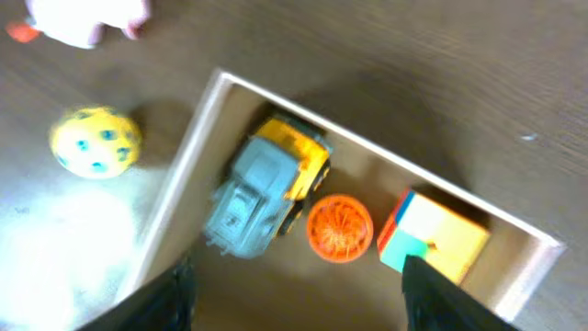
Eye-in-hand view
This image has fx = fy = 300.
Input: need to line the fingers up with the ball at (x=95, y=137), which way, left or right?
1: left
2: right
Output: 1
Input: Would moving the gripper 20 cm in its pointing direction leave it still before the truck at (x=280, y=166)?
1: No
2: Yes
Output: 1
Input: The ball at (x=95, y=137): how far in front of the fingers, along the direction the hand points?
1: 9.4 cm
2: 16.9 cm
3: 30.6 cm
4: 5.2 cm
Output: 2
